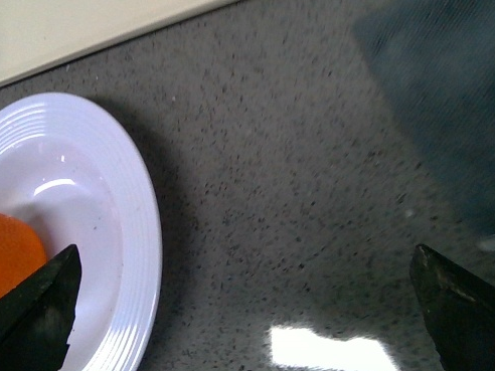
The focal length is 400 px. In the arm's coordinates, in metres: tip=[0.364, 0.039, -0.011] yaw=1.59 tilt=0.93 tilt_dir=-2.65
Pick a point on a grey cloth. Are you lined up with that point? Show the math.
Grey cloth: pixel (444, 49)
Where the gripper would land if lowered straight down: (336, 266)
Error right in the picture: about 0.057 m
Error up in the picture: about 0.095 m
Picture right, in the arm's axes = (cos(yaw), sin(yaw)) = (cos(1.59), sin(1.59)) = (-0.019, 1.000)
Picture up, in the arm's axes = (-sin(yaw), cos(yaw)) = (-1.000, -0.019)
Move = error right * picture right + error up * picture up = 0.057 * (-0.019, 1.000) + 0.095 * (-1.000, -0.019) = (-0.096, 0.055) m
New position = tip + move = (0.364, 0.039) + (-0.096, 0.055) = (0.268, 0.094) m
Length of the move = sqrt((-0.096)^2 + 0.055^2) = 0.111 m
Lined up (within 0.02 m)? 0.111 >= 0.02, so no
